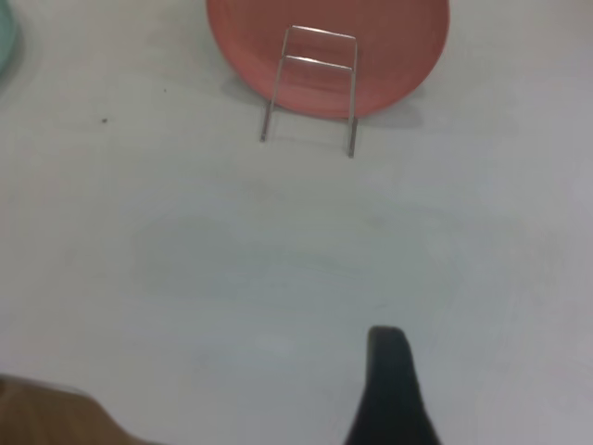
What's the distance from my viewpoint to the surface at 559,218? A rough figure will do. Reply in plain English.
From where the picture was taken, the surface at 559,218 is about 51 centimetres away.
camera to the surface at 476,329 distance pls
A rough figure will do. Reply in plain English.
The distance from the camera to the surface at 476,329 comes out to 45 centimetres.
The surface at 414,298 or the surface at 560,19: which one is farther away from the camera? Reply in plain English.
Of the pair the surface at 414,298 and the surface at 560,19, the one farther out is the surface at 560,19.
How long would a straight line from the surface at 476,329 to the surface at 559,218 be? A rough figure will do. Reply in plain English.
In the real scene, the surface at 476,329 and the surface at 559,218 are separated by 14 centimetres, point to point.
